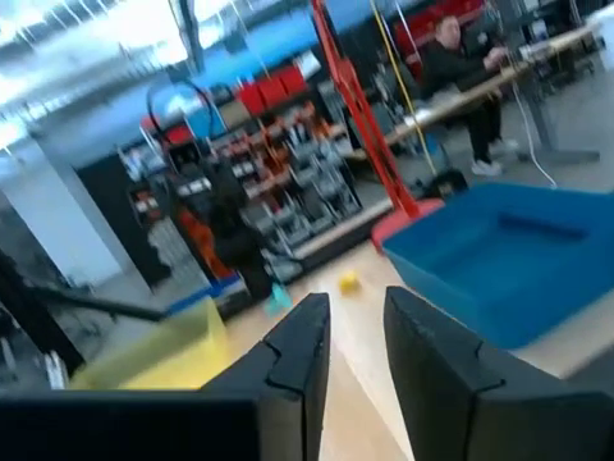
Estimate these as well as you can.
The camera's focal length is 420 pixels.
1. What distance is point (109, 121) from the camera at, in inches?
163 in.
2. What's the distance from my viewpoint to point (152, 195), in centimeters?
58 cm.
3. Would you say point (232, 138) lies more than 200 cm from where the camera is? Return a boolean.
True
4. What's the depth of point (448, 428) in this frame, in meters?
0.07 m.
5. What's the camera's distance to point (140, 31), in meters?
3.93 m.
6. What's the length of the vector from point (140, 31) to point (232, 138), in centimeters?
232 cm.
